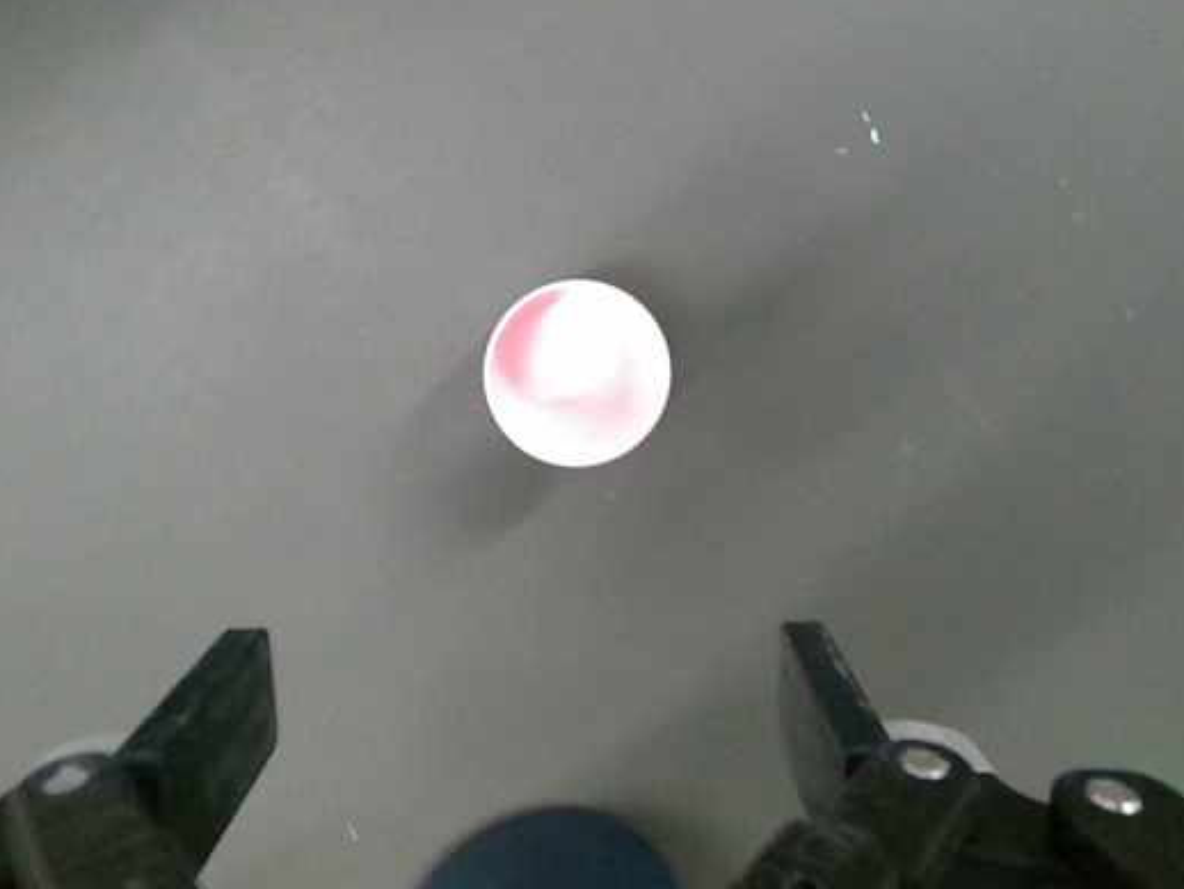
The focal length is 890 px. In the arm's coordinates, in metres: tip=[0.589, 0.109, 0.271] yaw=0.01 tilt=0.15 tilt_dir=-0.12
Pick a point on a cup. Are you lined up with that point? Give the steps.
Cup: pixel (577, 375)
Going straight down, the gripper lands at: (481, 419)
Offset right in the image ≈ 0.044 m
Offset up in the image ≈ 0.024 m
Image right, in the arm's axes = (cos(yaw), sin(yaw)) = (cos(0.01), sin(0.01)) = (1.000, 0.010)
Image up, in the arm's axes = (-sin(yaw), cos(yaw)) = (-0.010, 1.000)
Move = offset right × image right + offset up × image up = 0.044 × (1.000, 0.010) + 0.024 × (-0.010, 1.000) = (0.044, 0.024) m
New position = tip + move = (0.589, 0.109) + (0.044, 0.024) = (0.633, 0.133) m
Distance to move = √(0.044² + 0.024²) = 0.050 m
Lined up (within 0.02 m)? 0.050 ≥ 0.02, so no
